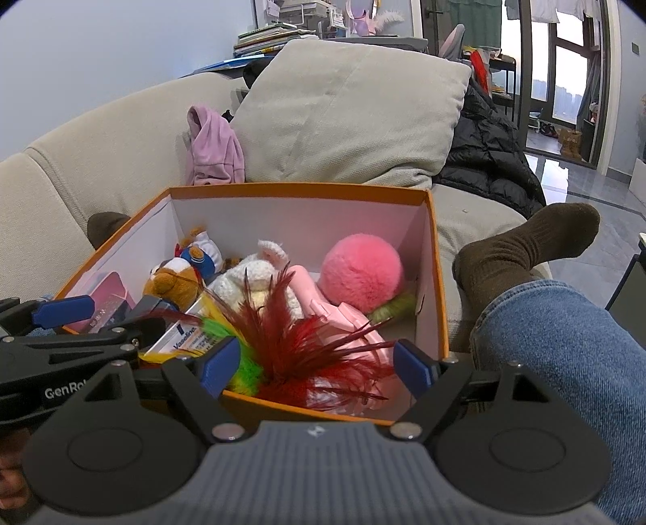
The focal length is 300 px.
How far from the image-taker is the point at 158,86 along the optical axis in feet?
1.68

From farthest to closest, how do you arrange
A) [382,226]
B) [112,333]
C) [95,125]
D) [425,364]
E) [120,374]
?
[95,125] → [382,226] → [112,333] → [425,364] → [120,374]

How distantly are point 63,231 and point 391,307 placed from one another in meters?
0.45

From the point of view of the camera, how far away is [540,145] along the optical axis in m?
2.05

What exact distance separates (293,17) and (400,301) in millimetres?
1463

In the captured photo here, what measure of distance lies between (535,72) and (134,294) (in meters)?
3.74

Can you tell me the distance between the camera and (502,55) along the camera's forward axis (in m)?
1.29

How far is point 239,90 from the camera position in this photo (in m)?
0.70

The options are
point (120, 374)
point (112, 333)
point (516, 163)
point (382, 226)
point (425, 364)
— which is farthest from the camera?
point (516, 163)

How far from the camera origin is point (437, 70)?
46.6cm

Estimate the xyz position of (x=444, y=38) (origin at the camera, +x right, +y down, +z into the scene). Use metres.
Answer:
(0.909, -1.732, 1.600)

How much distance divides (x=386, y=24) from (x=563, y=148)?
1.89 m

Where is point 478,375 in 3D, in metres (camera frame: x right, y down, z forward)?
(0.050, 0.032, 0.083)

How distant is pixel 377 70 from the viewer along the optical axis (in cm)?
47.2

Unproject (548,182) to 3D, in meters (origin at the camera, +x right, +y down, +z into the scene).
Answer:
(1.534, -0.612, 1.559)

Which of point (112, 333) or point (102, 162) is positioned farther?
point (102, 162)

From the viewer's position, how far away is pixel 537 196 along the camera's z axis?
48.0cm

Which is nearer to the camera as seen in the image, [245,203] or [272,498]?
[272,498]

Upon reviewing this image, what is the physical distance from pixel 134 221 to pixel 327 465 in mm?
316

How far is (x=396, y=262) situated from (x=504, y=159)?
0.42m

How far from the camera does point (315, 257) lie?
337 millimetres

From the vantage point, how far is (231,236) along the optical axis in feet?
1.13

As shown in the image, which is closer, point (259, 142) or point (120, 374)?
point (120, 374)
